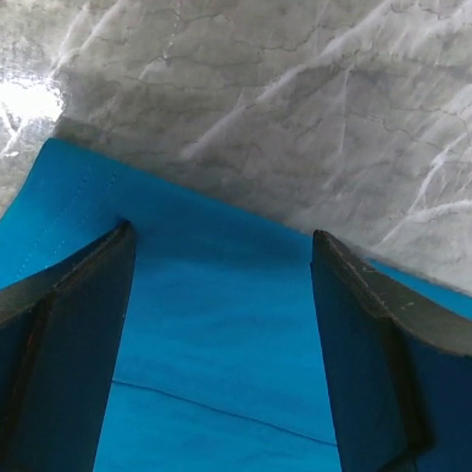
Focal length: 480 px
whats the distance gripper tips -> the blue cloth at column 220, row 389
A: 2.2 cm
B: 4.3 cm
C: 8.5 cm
C
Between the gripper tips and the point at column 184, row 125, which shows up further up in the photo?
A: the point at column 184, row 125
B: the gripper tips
A
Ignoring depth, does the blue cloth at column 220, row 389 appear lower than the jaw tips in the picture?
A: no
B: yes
B
